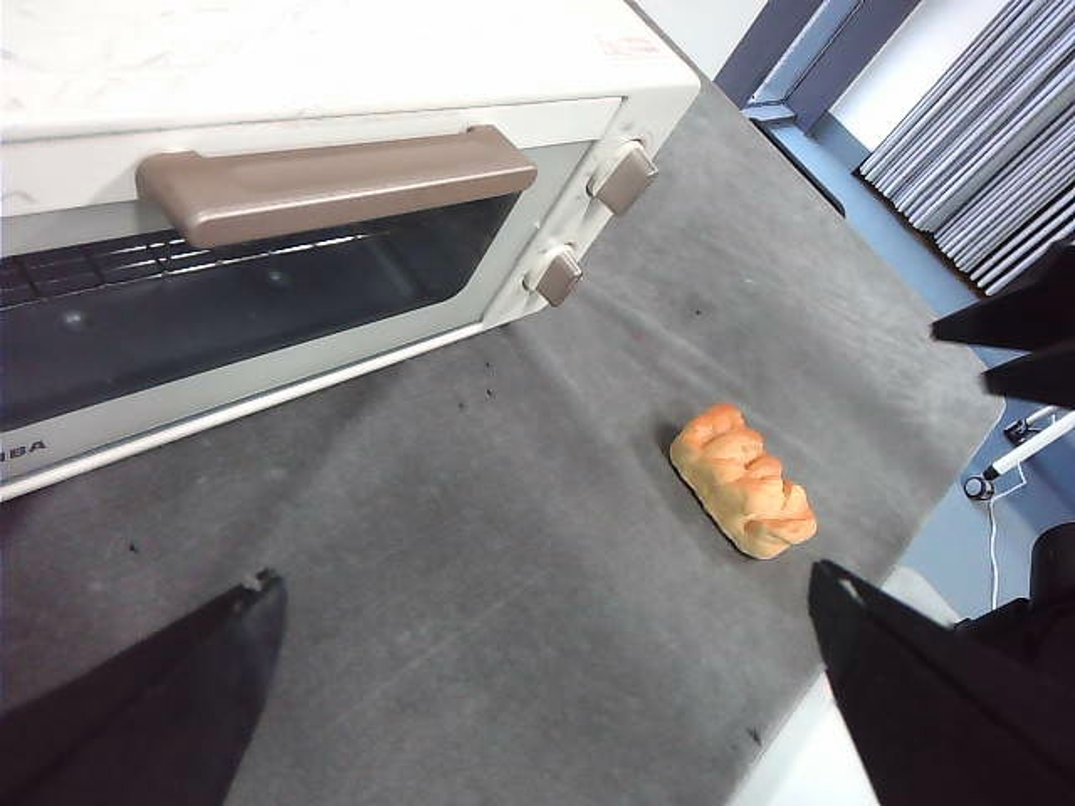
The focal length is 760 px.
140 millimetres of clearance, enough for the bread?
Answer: yes
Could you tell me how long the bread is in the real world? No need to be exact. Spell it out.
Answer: one hundred one millimetres
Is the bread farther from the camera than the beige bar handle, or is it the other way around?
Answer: the bread
